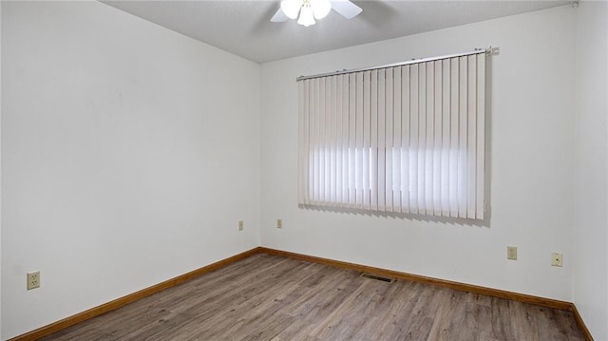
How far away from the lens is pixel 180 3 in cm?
249

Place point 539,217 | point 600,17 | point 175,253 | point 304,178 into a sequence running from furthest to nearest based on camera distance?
point 304,178
point 175,253
point 539,217
point 600,17

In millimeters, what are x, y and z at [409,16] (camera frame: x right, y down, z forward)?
(880, -1279, 2707)

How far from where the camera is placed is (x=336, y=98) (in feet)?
11.6

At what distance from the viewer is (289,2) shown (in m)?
2.05

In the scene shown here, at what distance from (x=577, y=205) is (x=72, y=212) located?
12.2 ft

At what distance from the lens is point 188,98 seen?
322 centimetres

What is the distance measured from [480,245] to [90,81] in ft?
11.3

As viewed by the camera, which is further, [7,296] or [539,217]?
[539,217]

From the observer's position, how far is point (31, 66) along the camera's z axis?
6.97ft

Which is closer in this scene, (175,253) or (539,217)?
(539,217)

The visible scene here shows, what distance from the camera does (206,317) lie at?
2.46m

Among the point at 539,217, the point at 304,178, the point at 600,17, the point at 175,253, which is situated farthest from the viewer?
the point at 304,178

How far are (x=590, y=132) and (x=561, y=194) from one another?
64 cm

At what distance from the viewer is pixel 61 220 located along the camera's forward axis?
7.50 ft

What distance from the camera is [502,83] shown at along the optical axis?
2.74 m

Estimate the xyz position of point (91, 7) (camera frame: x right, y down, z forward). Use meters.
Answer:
(-1.59, -1.22, 2.43)

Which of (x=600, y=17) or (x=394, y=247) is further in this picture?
(x=394, y=247)

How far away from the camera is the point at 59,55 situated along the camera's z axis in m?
2.26

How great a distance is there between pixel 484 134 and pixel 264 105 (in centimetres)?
249

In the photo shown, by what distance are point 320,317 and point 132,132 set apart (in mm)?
2144

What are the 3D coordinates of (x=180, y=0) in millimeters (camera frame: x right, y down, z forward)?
(-931, -1277, 2445)

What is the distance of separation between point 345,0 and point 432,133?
147 centimetres
